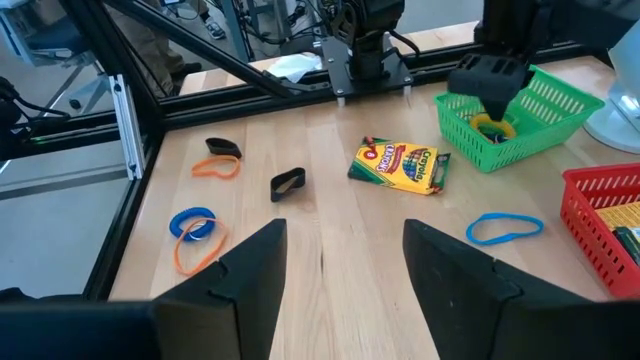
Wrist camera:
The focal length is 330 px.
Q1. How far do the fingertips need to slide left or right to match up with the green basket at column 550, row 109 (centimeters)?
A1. Maybe 28.8 cm to the right.

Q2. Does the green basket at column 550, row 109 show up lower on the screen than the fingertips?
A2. No.

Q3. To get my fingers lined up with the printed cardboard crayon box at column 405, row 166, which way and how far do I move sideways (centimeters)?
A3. Roughly 9.5 cm to the right.

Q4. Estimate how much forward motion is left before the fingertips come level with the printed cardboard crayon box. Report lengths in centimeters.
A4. Roughly 28.3 cm ahead of the tips.

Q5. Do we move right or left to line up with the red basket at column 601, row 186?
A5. From what I can see, right.

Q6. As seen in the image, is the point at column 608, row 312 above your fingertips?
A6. No.

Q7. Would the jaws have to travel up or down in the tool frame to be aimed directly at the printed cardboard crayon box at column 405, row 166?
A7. Shift down.

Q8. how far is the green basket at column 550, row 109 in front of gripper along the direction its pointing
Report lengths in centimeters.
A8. Around 32.6 cm forward.

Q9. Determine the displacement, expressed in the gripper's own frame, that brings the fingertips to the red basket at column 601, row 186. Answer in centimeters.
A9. It's 26.3 cm to the right, 6.1 cm down and 19.3 cm forward in the gripper's frame.

